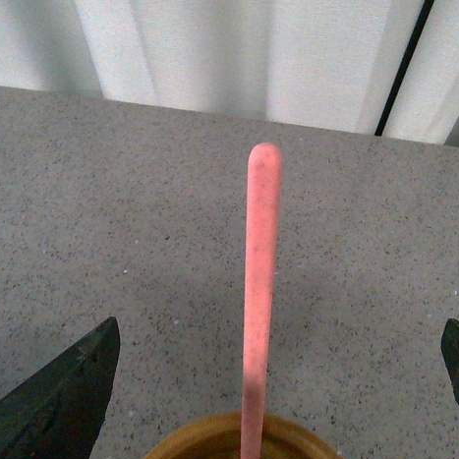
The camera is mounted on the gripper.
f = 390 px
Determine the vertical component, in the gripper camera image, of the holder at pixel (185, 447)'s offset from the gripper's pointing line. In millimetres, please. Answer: Down 40 mm
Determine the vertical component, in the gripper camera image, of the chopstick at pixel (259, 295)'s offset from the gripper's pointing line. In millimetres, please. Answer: Up 14 mm
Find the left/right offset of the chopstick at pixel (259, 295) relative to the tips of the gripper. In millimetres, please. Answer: Left 4 mm
